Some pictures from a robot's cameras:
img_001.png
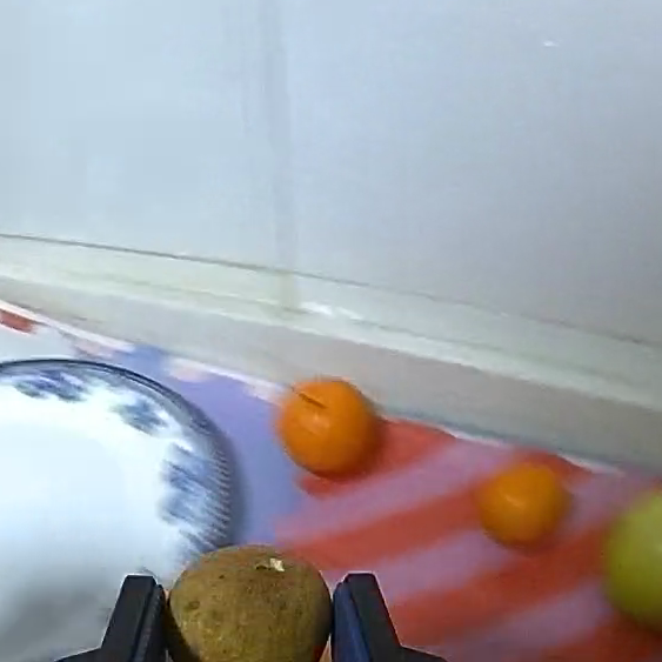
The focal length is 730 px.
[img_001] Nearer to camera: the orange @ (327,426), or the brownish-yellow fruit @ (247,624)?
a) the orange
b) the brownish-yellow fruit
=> b
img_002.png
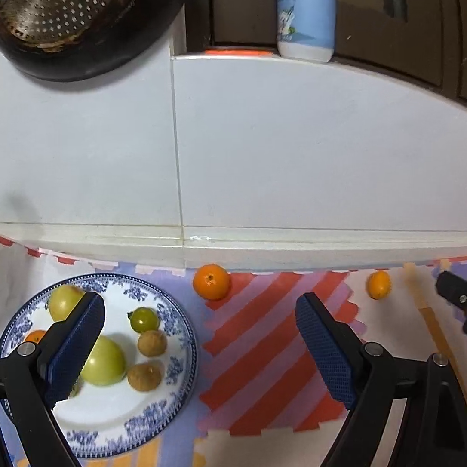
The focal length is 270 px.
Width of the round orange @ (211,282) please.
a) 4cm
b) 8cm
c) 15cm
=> a
